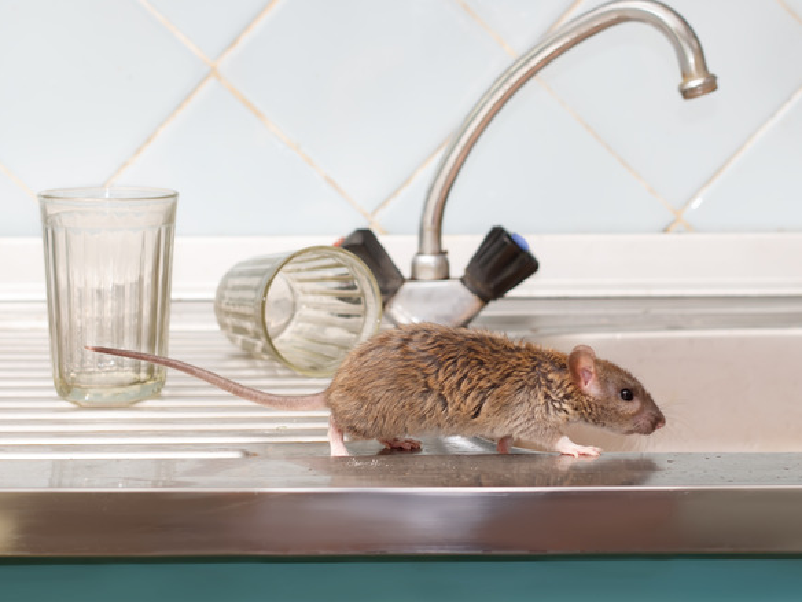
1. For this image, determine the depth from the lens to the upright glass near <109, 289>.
around 775 millimeters
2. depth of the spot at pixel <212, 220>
around 1032 millimeters
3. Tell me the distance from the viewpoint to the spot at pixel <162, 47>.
around 1008 millimeters
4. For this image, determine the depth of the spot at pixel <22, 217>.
around 1025 millimeters
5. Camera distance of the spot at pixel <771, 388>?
around 925 millimeters
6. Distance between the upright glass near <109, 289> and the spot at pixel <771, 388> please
around 399 millimeters
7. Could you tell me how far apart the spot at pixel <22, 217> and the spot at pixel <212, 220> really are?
around 124 millimeters
